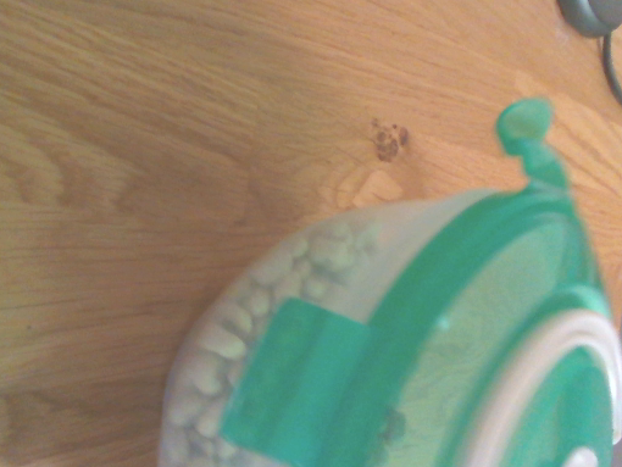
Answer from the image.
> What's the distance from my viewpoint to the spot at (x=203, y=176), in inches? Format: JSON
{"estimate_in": 9.1}
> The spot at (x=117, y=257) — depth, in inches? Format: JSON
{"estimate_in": 8.3}
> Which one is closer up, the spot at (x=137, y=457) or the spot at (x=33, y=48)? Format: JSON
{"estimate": "spot at (x=33, y=48)"}
